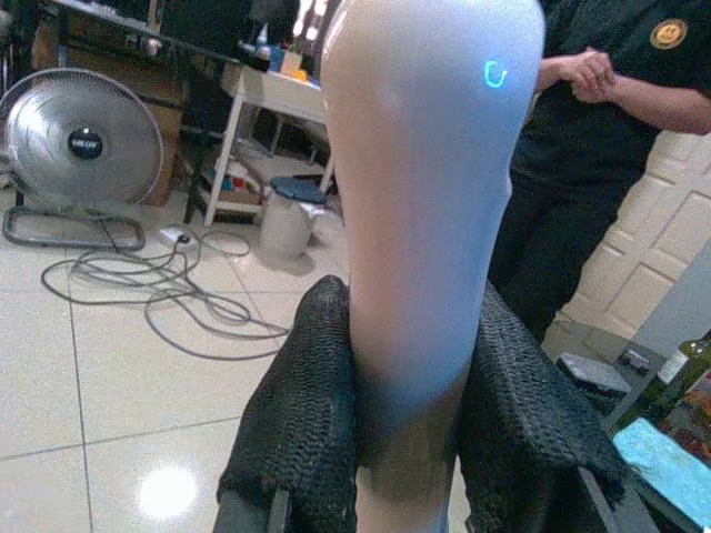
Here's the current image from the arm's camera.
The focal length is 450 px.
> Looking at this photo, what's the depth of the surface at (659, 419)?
I'd say 96.7 centimetres.
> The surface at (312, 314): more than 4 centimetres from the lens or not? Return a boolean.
True
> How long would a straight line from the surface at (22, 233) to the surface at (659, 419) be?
About 169.5 centimetres.
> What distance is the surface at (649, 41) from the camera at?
Its depth is about 92.2 centimetres.
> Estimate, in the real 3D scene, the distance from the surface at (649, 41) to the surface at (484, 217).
Around 113.6 centimetres, point to point.
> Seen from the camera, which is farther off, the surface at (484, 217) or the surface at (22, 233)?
I'd go with the surface at (22, 233).
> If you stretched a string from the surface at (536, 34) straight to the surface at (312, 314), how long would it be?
Estimated: 5.1 centimetres.
